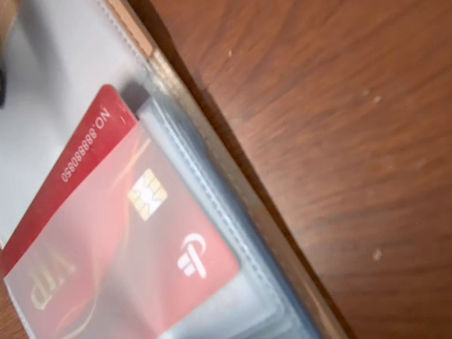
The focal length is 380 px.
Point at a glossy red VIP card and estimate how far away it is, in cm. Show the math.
Position in the image: (129, 259)
Edge pixels: (61, 205), (160, 334)
Span in pixels = √((160 - 61)² + (334 - 205)²) = 163 px
True span ≈ 4.7 cm
Distance = focal length × true span / span in pixels = 380 × 4.7 / 163 = 11.0 cm
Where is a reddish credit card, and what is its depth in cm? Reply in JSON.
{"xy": [106, 121], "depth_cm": 10.1}
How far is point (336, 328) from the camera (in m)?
0.08
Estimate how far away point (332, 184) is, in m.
0.07
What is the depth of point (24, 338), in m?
0.15
